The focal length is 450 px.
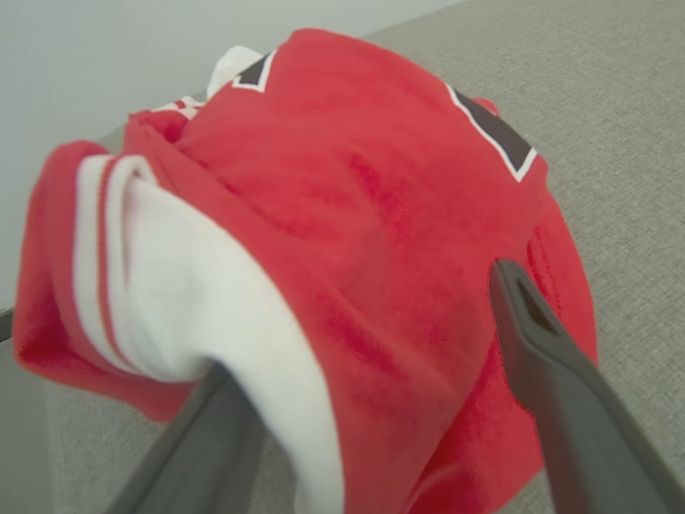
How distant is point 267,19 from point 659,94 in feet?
1.687

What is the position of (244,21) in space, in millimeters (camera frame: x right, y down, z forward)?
(-123, -304, 617)

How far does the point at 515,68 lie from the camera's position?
11.74 inches

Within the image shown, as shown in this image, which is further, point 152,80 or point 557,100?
point 152,80

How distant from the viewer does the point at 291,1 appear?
24.52 inches

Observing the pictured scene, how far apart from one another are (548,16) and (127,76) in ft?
1.645

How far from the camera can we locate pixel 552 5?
0.344 meters

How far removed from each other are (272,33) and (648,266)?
23.16 inches

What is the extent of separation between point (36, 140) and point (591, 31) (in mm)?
631

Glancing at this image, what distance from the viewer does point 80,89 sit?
589mm

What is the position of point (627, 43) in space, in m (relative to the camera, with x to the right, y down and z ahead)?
(0.192, -0.143, 0.294)

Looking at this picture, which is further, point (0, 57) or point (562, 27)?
point (0, 57)

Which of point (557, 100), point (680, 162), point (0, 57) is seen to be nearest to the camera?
point (680, 162)

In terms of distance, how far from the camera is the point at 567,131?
24.4 centimetres

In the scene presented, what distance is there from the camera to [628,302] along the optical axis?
171mm

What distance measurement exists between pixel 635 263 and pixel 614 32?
210 mm

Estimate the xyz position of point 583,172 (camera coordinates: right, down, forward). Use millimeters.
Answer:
(123, -43, 222)

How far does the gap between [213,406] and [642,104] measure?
0.286 metres

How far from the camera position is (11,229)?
0.655 metres

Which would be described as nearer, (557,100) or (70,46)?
(557,100)

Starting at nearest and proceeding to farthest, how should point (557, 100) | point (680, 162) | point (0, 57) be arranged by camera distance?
point (680, 162), point (557, 100), point (0, 57)

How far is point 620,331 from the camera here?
16.3 cm

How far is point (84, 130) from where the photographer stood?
0.620 metres
